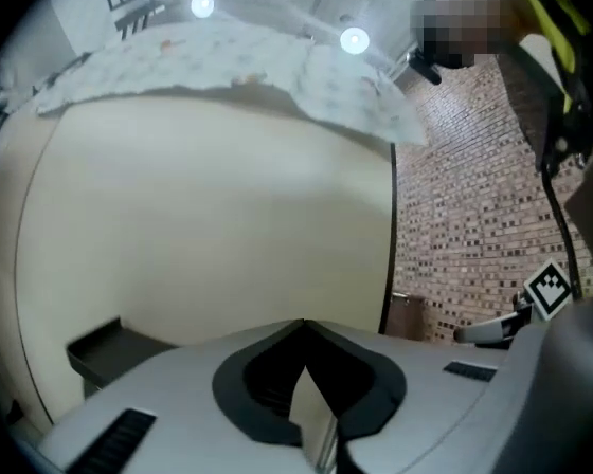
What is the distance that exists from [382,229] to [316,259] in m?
0.135

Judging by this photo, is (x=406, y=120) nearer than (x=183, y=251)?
No

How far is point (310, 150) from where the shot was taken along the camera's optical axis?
0.774 feet

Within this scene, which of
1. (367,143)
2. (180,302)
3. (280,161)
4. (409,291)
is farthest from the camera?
(409,291)

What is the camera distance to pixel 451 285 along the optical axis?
1.073 m

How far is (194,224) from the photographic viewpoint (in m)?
0.186

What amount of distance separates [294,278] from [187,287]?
0.448ft

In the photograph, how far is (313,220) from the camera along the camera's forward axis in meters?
0.223

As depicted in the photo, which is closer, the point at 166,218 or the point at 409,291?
the point at 166,218

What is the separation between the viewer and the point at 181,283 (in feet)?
0.568

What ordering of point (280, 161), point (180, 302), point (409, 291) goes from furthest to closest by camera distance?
point (409, 291) > point (280, 161) > point (180, 302)

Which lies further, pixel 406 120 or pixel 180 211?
pixel 406 120

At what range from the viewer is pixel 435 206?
1.395 metres

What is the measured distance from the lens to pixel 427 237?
145.0cm

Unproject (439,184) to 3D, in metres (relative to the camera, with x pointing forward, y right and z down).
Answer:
(1.360, 1.598, -0.599)

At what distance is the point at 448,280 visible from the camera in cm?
111.4

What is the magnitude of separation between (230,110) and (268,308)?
1.017ft

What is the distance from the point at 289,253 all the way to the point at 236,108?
25.3cm

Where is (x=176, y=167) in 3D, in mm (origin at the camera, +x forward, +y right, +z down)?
(187, -169, -97)

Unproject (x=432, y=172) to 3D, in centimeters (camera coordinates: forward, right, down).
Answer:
(146.5, 161.3, -77.9)

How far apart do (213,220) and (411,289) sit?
2.010 m

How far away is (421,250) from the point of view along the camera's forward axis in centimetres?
149.2

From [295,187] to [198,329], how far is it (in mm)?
230
